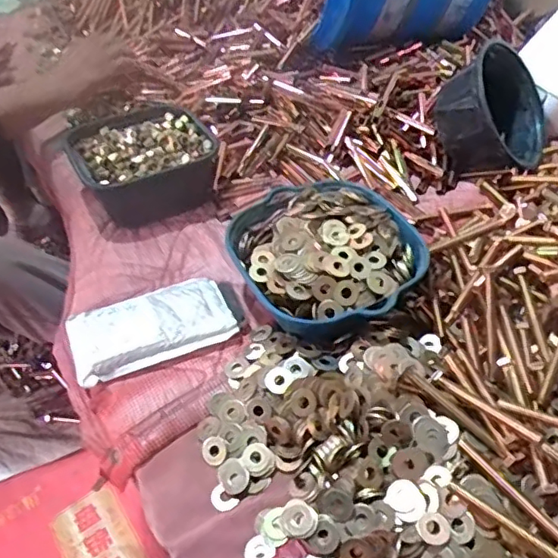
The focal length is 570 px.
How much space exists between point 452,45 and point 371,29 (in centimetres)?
13.8

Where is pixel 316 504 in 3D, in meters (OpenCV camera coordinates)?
(0.031, 0.185, 0.468)

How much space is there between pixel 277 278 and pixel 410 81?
44.4cm

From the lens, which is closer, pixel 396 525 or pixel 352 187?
pixel 396 525

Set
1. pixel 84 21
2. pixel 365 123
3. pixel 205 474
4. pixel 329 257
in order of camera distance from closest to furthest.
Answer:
pixel 205 474, pixel 329 257, pixel 365 123, pixel 84 21

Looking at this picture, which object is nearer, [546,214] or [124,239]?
[546,214]

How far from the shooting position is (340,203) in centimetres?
63.9

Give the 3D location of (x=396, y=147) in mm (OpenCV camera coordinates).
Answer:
(159, -178, 776)

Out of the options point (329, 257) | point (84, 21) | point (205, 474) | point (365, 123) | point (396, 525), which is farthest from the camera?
point (84, 21)

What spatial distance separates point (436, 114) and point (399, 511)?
510mm

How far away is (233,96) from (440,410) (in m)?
0.55

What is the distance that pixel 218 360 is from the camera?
576 mm

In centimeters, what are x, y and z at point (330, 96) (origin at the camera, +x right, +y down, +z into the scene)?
(7.4, -26.0, 81.5)

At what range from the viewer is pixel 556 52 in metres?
0.80

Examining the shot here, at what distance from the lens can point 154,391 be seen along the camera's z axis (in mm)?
551

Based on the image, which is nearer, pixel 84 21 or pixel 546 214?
pixel 546 214

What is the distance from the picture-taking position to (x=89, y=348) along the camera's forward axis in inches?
22.27

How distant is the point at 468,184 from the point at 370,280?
27.3cm

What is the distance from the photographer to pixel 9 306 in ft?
2.60

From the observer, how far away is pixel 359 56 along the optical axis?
907 mm

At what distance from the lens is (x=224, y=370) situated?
56.8 cm

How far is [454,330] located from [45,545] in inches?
29.59

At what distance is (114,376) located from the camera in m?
0.56
